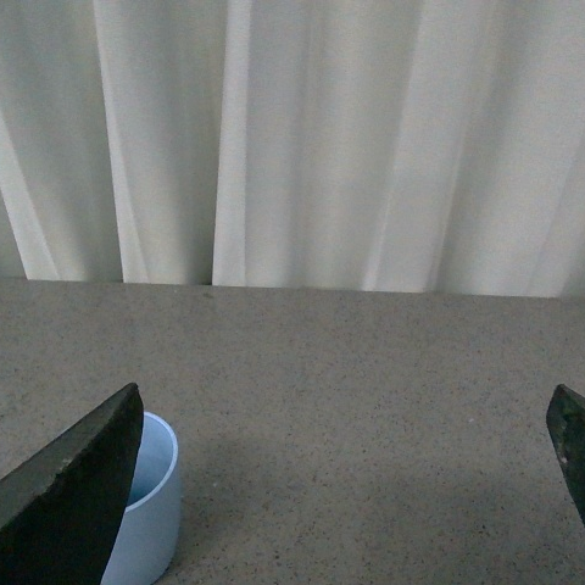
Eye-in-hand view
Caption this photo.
Light blue cup beside a dark gripper finger
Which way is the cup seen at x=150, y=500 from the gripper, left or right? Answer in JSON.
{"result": "left"}
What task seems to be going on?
A gripper seems to be reaching toward or handling a cup, though the exact task isn't clear.
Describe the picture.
Two dark gripper fingers frame a speckled grey-brown surface with a light blue cup at the lower left, partly hidden by one finger, and pale curtains hang behind.
